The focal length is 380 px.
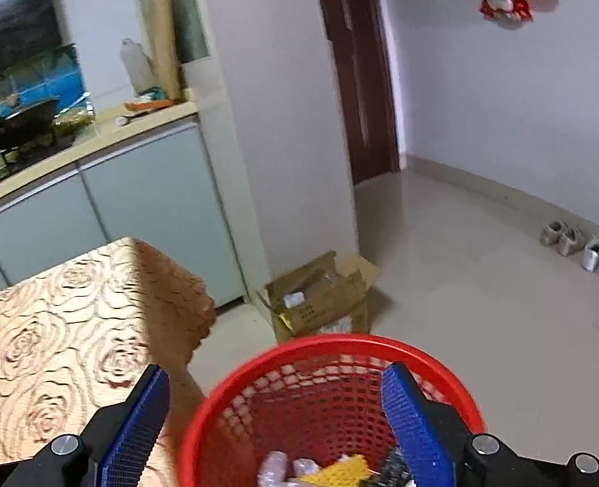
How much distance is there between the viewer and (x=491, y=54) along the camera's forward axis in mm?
1505

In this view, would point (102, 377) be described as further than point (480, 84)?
No

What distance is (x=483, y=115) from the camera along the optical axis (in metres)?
1.733

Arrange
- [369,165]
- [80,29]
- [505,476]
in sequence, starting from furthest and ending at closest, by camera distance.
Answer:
[369,165]
[80,29]
[505,476]

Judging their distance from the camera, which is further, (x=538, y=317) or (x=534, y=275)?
(x=534, y=275)

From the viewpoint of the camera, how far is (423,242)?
1611 mm

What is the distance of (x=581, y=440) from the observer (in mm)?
689

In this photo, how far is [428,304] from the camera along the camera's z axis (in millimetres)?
1268

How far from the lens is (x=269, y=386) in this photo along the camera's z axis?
0.970ft

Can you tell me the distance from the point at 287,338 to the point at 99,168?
2.404 feet

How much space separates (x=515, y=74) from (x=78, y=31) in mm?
1918

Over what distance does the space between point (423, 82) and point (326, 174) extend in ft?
4.414

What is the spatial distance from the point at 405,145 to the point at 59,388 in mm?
2375

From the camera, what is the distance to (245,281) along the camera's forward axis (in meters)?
1.378

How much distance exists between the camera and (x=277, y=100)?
897 millimetres

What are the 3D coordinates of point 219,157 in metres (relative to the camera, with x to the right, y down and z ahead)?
(-0.226, -0.248, 1.048)

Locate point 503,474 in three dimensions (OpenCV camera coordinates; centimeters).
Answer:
(4.4, 4.7, 6.0)

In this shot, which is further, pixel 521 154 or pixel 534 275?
pixel 521 154

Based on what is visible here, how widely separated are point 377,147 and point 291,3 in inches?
60.31

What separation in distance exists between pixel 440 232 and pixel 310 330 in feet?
3.047

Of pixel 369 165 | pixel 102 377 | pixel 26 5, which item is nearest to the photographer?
pixel 102 377

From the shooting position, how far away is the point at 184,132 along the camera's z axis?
3.479ft

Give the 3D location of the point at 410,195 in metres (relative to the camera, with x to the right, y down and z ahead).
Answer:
(0.613, -0.270, 2.027)
